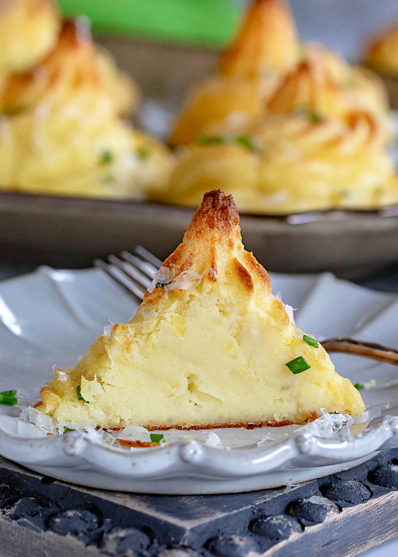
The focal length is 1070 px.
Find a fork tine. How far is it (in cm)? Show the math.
Pixel: (121, 278)
Opposite edges: (96, 259), (143, 295)
Span in the image = √((143 - 96)² + (295 - 259)²) = 59 px
Physical span ≈ 1.6 cm
Depth = focal length × physical span / span in the image = 1070 × 1.6 / 59 = 29.0 cm
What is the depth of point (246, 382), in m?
0.233
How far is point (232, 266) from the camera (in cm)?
23.4
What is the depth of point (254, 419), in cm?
23.3
